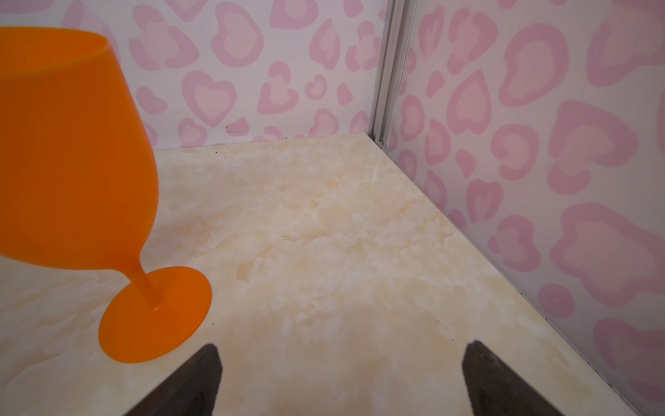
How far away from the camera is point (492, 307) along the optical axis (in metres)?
0.218

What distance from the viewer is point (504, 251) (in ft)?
1.012

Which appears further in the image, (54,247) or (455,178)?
(455,178)

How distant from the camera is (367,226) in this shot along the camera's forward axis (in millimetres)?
287

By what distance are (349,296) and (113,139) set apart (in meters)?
0.182

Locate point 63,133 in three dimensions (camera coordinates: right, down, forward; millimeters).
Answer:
(-97, -25, 94)

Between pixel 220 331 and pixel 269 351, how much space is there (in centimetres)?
4.1

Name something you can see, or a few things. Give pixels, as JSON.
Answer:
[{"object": "orange glass", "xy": [61, 145]}]

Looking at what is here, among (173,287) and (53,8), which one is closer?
(173,287)

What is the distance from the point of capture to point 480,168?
0.327m

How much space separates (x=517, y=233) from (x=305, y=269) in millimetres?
254

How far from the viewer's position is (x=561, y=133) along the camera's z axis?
240 millimetres

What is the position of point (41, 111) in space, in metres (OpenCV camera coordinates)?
(-0.096, -0.030, 0.087)

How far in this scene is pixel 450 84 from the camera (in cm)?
35.5

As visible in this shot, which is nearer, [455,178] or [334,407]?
[334,407]

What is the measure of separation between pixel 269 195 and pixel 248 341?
17.0 centimetres

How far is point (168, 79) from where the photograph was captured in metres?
0.365

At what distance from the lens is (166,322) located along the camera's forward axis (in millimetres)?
191
